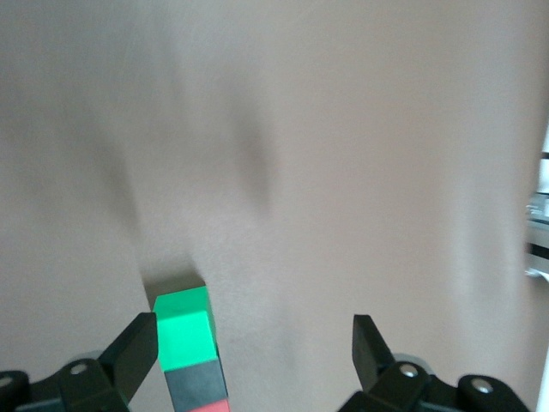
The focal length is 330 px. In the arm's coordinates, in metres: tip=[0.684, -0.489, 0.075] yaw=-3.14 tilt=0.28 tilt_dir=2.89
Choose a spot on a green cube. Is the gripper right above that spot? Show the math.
Green cube: pixel (187, 343)
Spot straight below the gripper: (233, 280)
Offset right in the picture: about -0.034 m
Offset up in the picture: about -0.022 m
Picture right, in the arm's axes = (cos(yaw), sin(yaw)) = (cos(-3.14), sin(-3.14)) = (-1.000, -0.002)
Picture up, in the arm's axes = (-sin(yaw), cos(yaw)) = (0.002, -1.000)
Move = offset right * picture right + offset up * picture up = -0.034 * (-1.000, -0.002) + (-0.022) * (0.002, -1.000) = (0.034, 0.022) m
Target = tip + move = (0.684, -0.489) + (0.034, 0.022) = (0.718, -0.467) m
Length of the move = sqrt(0.034^2 + 0.022^2) = 0.040 m
Lined up (within 0.02 m)? 0.040 >= 0.02, so no
